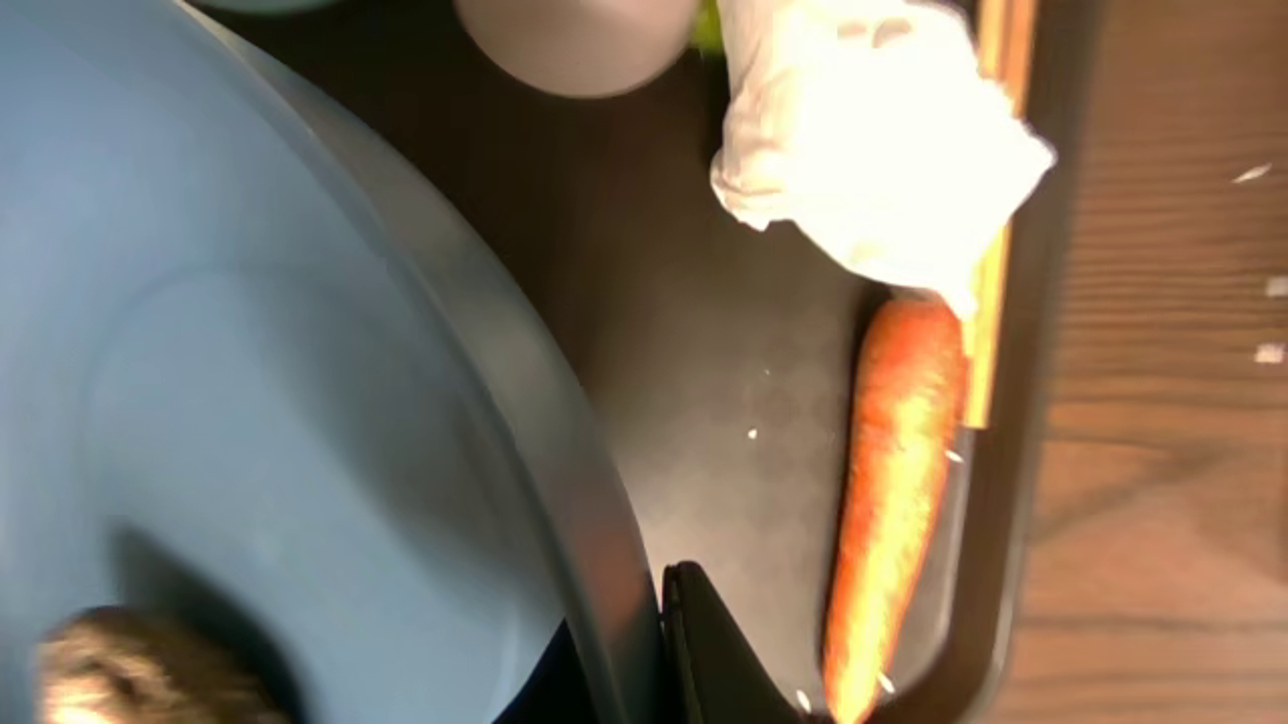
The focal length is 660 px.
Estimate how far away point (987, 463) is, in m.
0.212
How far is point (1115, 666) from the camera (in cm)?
22.6
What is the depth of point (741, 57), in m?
0.176
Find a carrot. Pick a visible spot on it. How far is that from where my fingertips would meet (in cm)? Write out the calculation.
Where the fingertips would meet: pixel (642, 594), depth ≈ 9.5 cm
Carrot: pixel (910, 385), depth ≈ 18.1 cm
Forward = object depth - fingertip depth = 18.1 - 9.5 = 8.6 cm
Right of the fingertips ≈ 7.4 cm
Down from the fingertips ≈ -2.8 cm
Distance = √(forward² + right² + down²) = √(8.6² + 7.4² + (-2.8)²) = 11.7 cm
